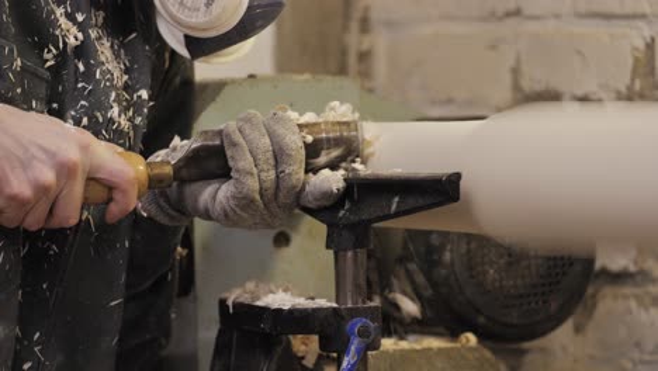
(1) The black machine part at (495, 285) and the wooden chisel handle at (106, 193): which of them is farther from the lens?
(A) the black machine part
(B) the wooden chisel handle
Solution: A
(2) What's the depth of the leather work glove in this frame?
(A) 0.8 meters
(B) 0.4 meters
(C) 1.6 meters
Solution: C
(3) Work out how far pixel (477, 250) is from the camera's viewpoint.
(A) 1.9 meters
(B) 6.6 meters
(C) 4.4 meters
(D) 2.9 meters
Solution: A
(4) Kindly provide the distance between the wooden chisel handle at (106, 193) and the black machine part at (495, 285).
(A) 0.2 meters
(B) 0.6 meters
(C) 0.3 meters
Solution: B
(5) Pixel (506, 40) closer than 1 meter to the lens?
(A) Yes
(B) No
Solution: B
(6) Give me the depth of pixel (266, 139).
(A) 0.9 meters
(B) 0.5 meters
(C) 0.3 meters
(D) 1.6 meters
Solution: D
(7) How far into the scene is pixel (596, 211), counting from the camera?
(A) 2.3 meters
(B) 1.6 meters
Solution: B
